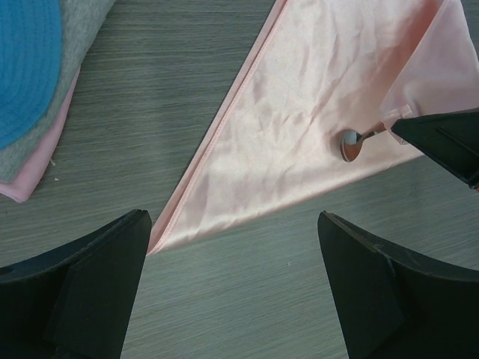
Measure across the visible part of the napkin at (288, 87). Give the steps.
True span ~ 20.8 cm
Edge pixels: (264, 23), (328, 191)
Span in the image = sqrt((328 - 264)**2 + (191 - 23)**2) = 180 px
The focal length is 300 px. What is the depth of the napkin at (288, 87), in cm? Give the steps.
Depth = focal length * true span / span in the image = 300 * 20.8 / 180 = 34.7 cm
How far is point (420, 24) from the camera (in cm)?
38.2
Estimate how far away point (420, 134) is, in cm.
27.5
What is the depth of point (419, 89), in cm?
32.3
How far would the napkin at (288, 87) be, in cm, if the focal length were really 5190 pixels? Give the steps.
Depth = focal length * true span / span in the image = 5190 * 20.8 / 180 = 599.7 cm
